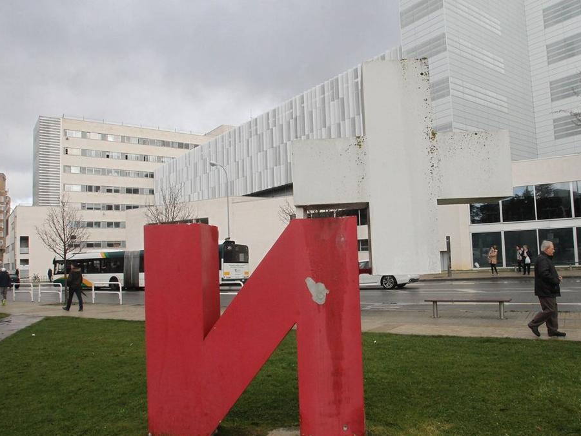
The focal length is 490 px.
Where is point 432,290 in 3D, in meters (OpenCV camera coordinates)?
(6.17, 3.18, 21.11)

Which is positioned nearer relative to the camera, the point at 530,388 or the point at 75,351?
the point at 530,388

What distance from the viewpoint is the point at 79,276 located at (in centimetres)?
1852

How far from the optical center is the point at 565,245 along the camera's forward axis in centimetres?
3170

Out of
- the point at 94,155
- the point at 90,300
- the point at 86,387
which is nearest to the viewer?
the point at 86,387

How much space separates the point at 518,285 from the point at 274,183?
37890mm

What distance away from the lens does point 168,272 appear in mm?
4235

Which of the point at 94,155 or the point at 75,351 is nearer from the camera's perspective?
the point at 75,351

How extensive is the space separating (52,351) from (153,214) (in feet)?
122

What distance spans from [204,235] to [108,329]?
8972 millimetres

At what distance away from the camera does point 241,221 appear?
4869 centimetres

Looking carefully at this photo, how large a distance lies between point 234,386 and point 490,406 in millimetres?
2471

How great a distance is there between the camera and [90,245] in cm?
7179

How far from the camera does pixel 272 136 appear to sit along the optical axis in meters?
57.1

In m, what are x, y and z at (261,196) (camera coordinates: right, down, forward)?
(-3.63, -2.65, 61.15)

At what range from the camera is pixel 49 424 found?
4756 millimetres

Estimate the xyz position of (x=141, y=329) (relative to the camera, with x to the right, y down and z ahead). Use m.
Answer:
(-3.57, 2.66, 11.88)

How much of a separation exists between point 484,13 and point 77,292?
42691 mm

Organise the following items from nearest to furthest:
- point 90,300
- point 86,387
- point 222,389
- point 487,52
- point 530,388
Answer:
point 222,389
point 530,388
point 86,387
point 90,300
point 487,52

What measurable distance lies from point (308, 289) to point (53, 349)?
7.40m

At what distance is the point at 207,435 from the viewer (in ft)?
13.4

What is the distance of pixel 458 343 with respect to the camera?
8162mm

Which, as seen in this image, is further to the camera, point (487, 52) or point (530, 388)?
point (487, 52)
